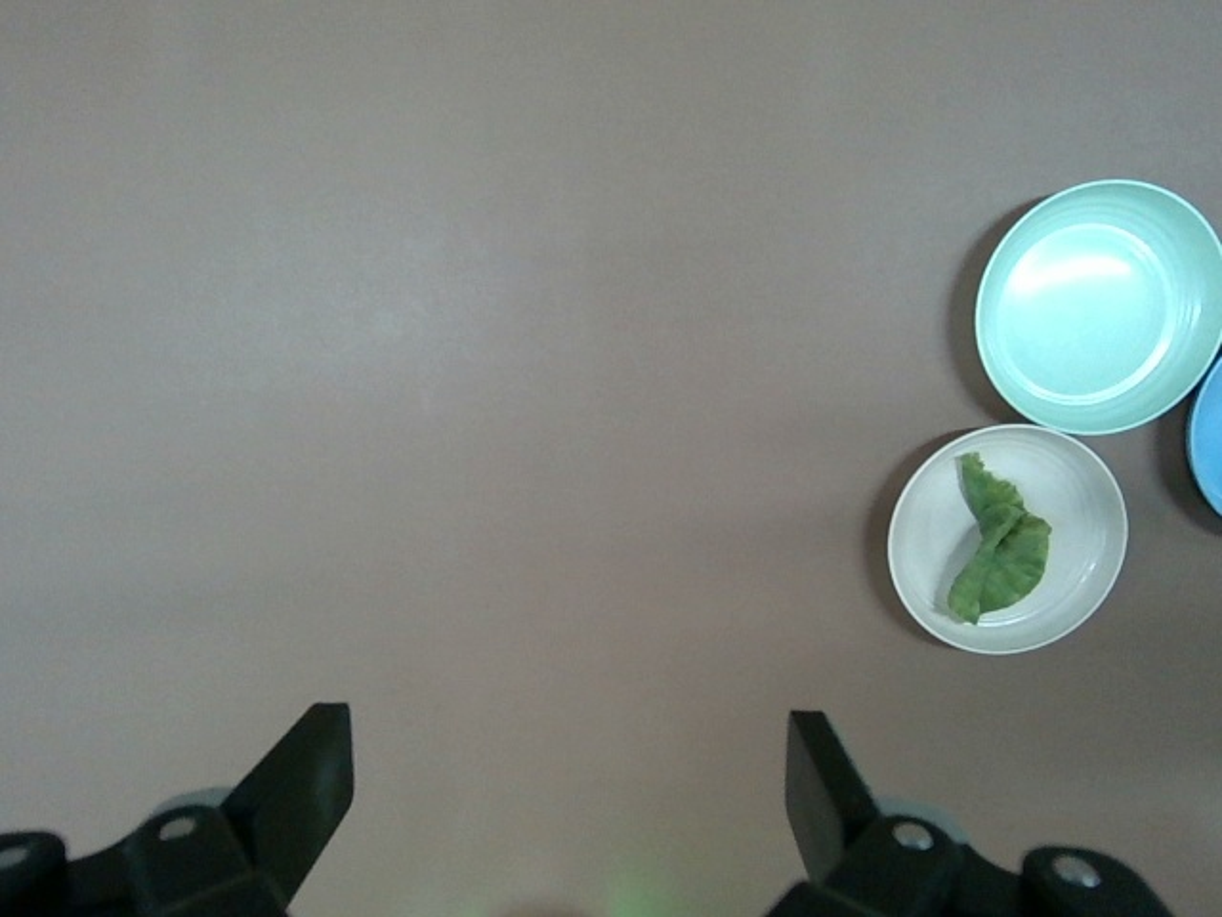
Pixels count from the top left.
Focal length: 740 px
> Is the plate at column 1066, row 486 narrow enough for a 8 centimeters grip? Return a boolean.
false
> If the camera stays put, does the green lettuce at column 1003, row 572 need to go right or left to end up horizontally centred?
left
